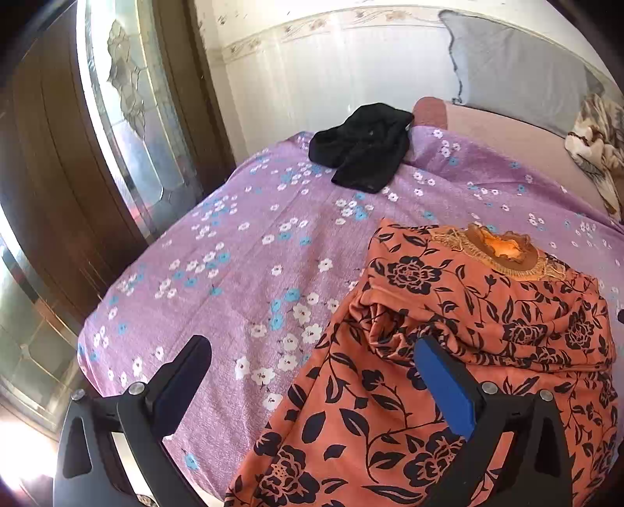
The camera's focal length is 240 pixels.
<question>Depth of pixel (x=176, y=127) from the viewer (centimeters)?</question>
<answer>Roughly 74.8 cm.</answer>
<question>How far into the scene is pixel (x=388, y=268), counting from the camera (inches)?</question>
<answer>Roughly 11.5 in.</answer>
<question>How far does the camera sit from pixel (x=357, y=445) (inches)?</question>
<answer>Roughly 6.0 in.</answer>
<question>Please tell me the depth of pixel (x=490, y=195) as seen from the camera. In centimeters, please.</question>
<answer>Roughly 42.5 cm.</answer>
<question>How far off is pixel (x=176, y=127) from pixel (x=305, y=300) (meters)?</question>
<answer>Roughly 0.945 m.</answer>
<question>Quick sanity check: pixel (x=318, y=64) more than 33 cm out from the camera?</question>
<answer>Yes.</answer>
